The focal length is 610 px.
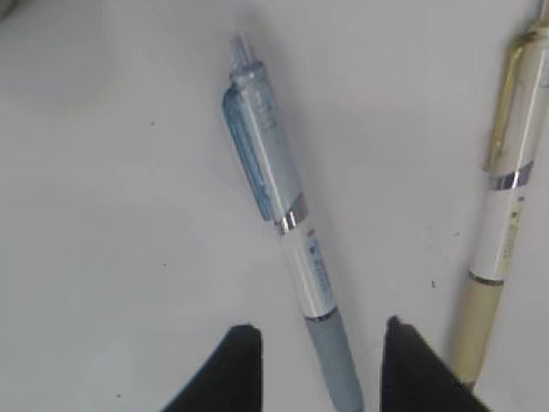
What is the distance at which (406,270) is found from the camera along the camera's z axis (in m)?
0.21

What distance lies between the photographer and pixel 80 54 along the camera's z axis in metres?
0.18

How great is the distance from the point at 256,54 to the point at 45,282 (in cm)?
9.9

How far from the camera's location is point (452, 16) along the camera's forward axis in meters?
0.18

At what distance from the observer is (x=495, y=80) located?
7.53 inches

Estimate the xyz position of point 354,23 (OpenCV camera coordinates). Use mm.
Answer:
(24, -55, 184)

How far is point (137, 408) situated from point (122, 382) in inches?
0.46

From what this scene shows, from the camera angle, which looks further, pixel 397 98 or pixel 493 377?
pixel 493 377

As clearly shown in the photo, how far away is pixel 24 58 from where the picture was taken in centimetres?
18.2

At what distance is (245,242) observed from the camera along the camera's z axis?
0.663 ft

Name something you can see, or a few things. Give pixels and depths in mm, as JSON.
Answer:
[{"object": "yellowish pen", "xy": [510, 196], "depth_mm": 194}, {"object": "blue pen", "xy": [288, 230], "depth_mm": 197}]

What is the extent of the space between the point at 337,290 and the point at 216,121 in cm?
7.0

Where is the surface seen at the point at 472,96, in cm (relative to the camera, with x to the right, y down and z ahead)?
(6.3, -3.5, 19.2)

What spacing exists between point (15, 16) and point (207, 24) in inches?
2.09

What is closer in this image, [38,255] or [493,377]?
[38,255]

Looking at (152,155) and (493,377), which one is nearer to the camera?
(152,155)

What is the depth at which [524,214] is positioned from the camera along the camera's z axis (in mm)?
205

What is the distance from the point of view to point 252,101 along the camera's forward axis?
0.18 m
